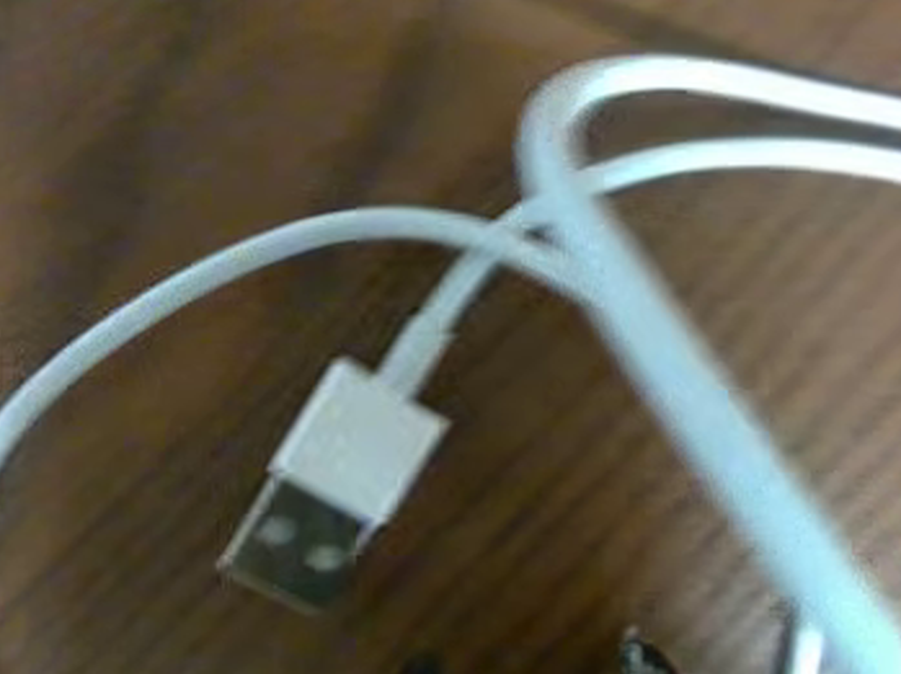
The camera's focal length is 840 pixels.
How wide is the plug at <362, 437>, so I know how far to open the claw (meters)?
I'd say 0.013 m.
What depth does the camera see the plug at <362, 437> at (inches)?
The plug at <362, 437> sits about 3.6 in away.
